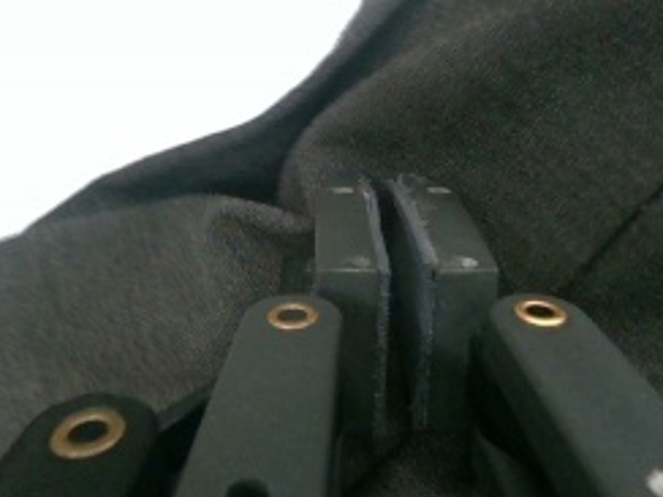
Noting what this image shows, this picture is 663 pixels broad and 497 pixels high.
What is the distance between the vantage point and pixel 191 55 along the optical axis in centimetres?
18.3

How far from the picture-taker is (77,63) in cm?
18.9

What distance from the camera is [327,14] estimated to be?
18.1 cm

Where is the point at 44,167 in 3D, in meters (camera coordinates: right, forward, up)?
(-0.084, 0.173, 0.024)

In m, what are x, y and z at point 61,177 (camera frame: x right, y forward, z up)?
(-0.078, 0.170, 0.020)

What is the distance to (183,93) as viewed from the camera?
0.579ft

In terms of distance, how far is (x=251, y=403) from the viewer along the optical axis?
62 mm

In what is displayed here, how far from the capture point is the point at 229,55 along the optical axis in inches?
7.08

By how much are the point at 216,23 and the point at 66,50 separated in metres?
0.05

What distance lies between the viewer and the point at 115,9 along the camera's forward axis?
19.7cm

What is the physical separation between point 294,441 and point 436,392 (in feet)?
0.12

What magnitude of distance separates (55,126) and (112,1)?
0.169 ft

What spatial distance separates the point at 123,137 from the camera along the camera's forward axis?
0.17m

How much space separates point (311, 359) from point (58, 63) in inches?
6.51

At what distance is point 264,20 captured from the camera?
0.18 m

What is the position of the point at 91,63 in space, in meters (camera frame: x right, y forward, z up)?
(-0.077, 0.188, 0.059)
